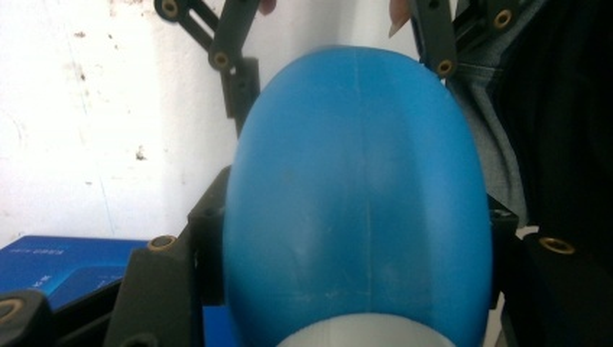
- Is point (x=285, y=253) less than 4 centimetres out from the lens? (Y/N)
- N
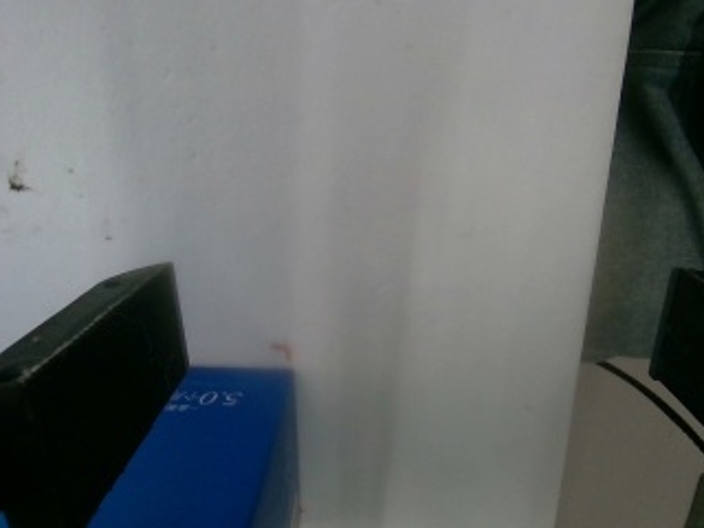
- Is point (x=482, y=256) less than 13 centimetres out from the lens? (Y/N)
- N
